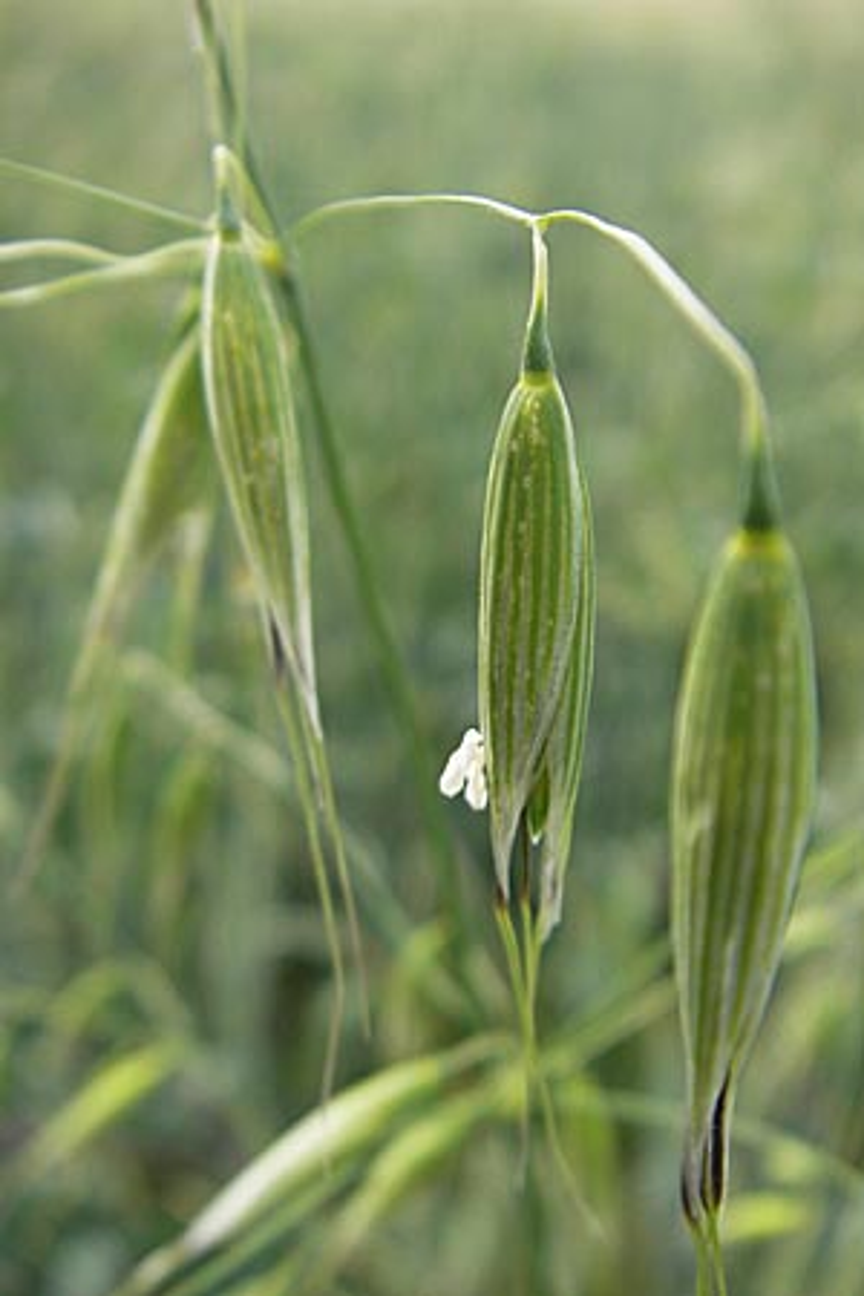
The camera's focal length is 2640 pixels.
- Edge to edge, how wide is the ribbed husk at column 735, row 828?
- 5 millimeters
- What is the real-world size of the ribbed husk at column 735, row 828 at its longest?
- 25 millimeters
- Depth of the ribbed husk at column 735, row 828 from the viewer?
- 95 millimeters
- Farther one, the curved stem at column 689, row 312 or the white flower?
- the white flower
